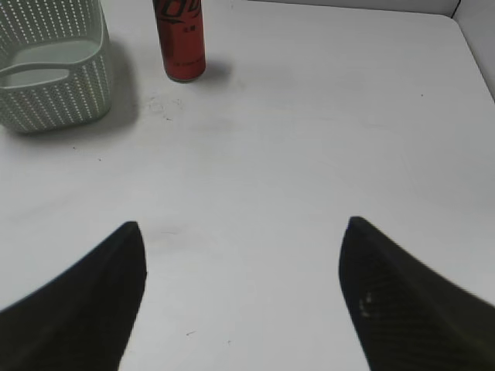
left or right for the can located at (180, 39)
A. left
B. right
A. left

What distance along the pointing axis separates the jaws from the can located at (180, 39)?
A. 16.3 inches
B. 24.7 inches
A. 16.3 inches

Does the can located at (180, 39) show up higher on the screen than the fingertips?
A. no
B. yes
B. yes

